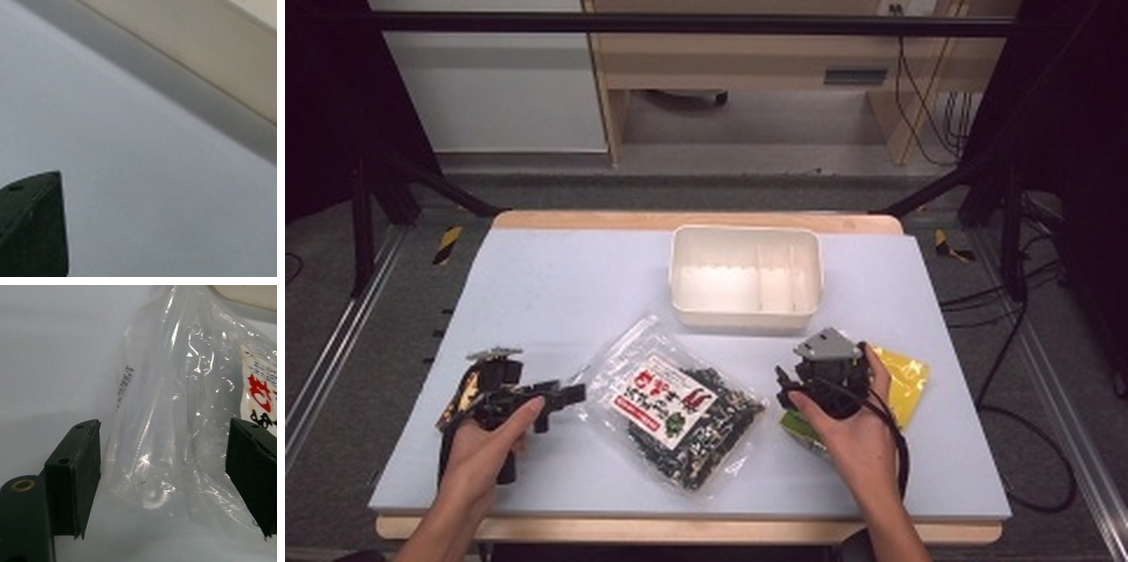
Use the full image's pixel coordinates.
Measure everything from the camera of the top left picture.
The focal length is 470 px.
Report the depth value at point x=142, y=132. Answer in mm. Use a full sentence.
Seen from the camera, point x=142, y=132 lies at a depth of 187 mm.
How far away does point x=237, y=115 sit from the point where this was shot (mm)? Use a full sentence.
In this image, the depth of point x=237, y=115 is roughly 200 mm.
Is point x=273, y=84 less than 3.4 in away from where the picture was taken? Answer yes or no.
No.
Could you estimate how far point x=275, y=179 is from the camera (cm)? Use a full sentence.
Relative to the camera, point x=275, y=179 sits at a depth of 18.3 cm.
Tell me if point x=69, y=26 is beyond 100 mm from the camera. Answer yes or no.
Yes.
